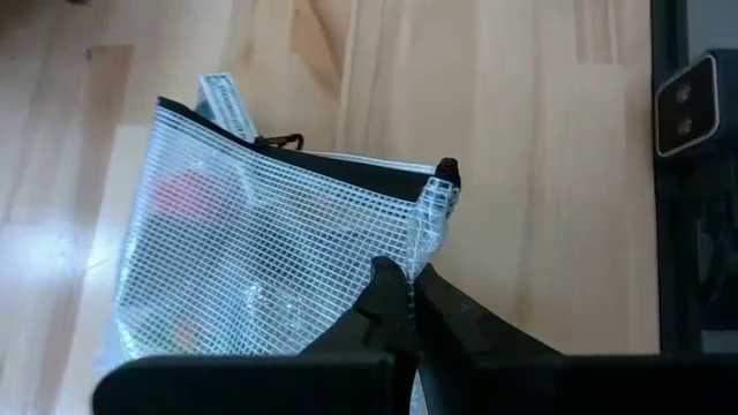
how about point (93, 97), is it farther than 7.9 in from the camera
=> yes
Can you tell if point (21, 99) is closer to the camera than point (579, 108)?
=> no
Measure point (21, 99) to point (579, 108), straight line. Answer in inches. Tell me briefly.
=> In the real scene, point (21, 99) and point (579, 108) are separated by 17.3 in, point to point.
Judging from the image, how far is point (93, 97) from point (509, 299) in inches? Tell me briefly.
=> Between point (93, 97) and point (509, 299), the distance is 13.9 in.
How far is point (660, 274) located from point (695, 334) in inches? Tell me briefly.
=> Between point (660, 274) and point (695, 334), the distance is 1.3 in.
